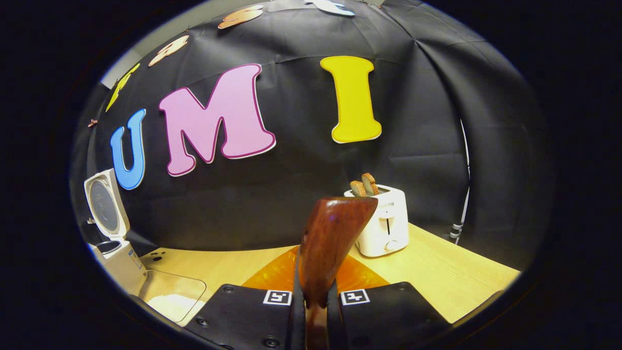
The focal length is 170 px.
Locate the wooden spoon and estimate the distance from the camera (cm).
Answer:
(328,243), 6.6 cm

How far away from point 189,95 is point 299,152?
42.7cm

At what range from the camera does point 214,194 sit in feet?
1.433

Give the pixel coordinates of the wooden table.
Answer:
[440, 279]

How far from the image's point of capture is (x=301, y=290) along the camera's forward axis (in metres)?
0.072

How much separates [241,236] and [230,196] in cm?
17.6

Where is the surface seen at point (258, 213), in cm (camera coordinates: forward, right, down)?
(47.4, -16.3, 13.5)

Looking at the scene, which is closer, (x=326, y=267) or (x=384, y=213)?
(x=326, y=267)

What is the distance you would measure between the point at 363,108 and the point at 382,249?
43.7cm

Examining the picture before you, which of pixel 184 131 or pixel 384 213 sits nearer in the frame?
pixel 384 213

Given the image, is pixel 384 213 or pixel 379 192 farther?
pixel 379 192

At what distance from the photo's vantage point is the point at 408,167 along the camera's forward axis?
0.466m

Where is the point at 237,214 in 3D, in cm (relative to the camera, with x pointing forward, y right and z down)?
(46.6, -23.2, 14.0)

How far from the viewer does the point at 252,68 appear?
366 millimetres

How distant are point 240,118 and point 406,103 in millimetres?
517

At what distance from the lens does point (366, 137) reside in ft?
1.478

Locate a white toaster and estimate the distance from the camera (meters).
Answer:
(382, 225), 0.321 meters

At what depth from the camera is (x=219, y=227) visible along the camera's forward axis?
47.0cm

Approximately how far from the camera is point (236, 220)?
18.54 inches

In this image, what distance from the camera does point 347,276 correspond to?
85mm
